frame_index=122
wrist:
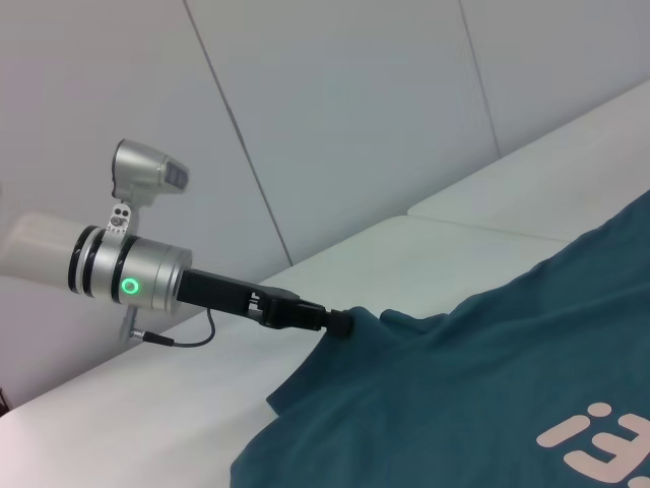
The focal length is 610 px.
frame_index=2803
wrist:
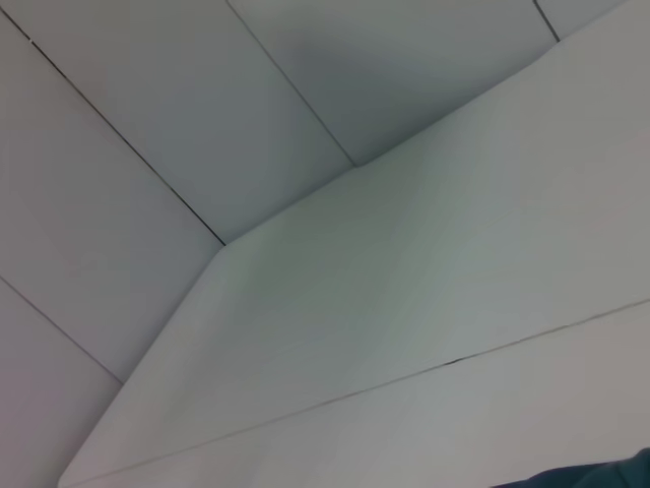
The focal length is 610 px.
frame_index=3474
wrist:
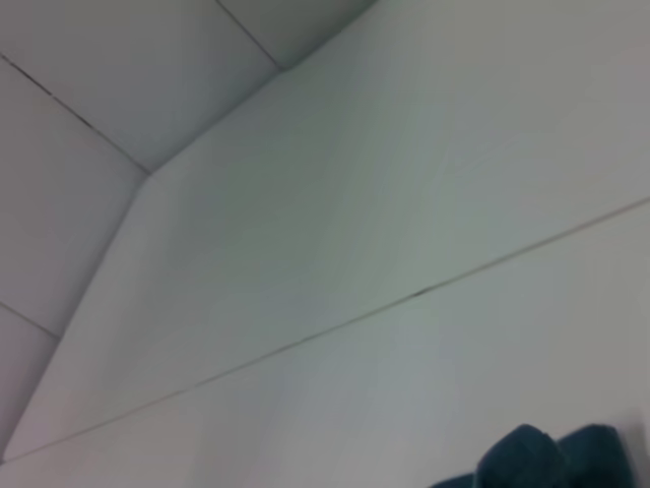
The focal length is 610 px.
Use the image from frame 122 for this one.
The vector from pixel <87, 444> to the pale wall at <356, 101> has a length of 576 mm.
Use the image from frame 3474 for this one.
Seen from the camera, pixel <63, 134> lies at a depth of 1098 mm.
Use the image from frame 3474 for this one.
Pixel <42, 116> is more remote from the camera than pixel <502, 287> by 693 mm.
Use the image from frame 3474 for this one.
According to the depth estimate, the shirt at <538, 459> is 281 mm from the camera.
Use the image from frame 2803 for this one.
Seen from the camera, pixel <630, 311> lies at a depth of 411 mm.
